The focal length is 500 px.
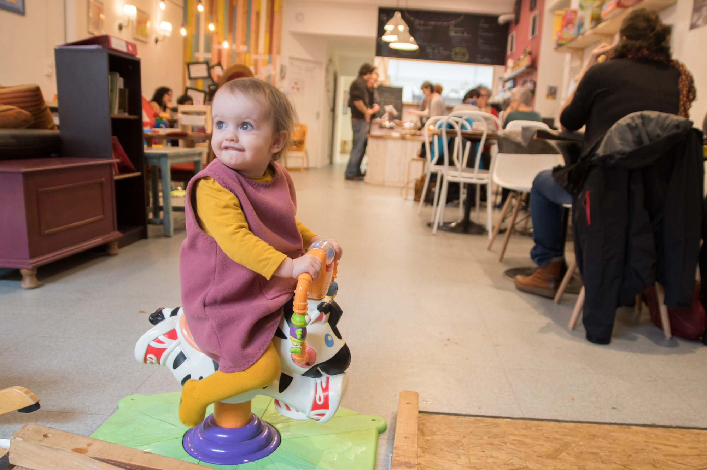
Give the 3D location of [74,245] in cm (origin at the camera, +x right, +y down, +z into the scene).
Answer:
(-133, 5, 241)

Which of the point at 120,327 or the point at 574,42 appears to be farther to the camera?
the point at 574,42

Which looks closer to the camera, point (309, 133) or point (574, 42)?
point (574, 42)

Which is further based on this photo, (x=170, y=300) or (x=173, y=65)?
(x=173, y=65)

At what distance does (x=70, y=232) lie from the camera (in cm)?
239

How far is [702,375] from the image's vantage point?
165cm

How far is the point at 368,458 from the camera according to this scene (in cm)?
108

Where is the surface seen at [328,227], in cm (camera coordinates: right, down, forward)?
(-18, -5, 374)

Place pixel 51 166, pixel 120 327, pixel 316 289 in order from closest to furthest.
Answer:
pixel 316 289, pixel 120 327, pixel 51 166

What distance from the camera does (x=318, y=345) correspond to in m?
0.92

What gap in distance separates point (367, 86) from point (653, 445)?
6.53 metres

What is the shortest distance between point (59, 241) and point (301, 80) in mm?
6913

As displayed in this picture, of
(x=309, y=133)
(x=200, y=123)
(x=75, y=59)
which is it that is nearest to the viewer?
(x=75, y=59)

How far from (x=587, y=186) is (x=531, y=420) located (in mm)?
978

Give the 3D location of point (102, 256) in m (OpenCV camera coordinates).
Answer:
(-1.35, 0.12, 2.73)

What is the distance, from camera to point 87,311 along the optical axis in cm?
192

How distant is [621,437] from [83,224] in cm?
241

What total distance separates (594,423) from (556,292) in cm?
117

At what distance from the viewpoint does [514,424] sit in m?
1.25

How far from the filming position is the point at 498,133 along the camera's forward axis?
9.52 ft

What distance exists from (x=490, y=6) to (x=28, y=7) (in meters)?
6.43

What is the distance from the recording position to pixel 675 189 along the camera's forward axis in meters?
1.78

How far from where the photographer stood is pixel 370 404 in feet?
4.50
